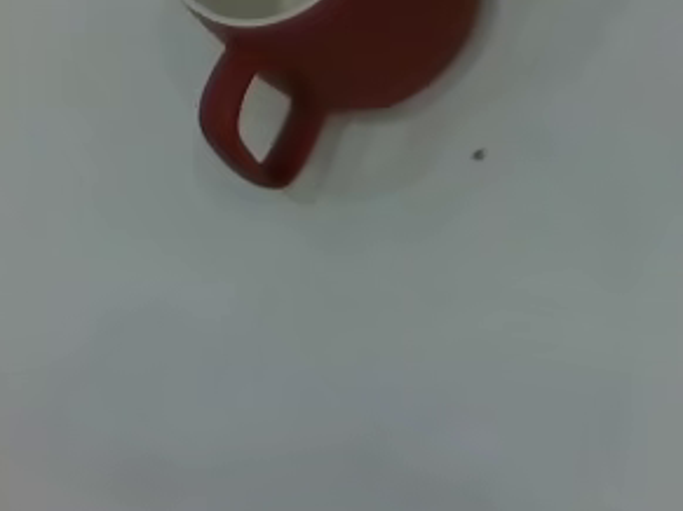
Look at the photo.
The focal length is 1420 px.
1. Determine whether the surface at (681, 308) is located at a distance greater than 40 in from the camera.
no
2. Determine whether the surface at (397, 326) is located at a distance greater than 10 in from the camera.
yes
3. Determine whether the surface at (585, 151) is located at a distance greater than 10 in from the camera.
yes
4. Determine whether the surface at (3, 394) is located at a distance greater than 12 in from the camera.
yes
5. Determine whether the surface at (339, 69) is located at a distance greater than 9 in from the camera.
yes
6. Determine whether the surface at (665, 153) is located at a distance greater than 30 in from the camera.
no
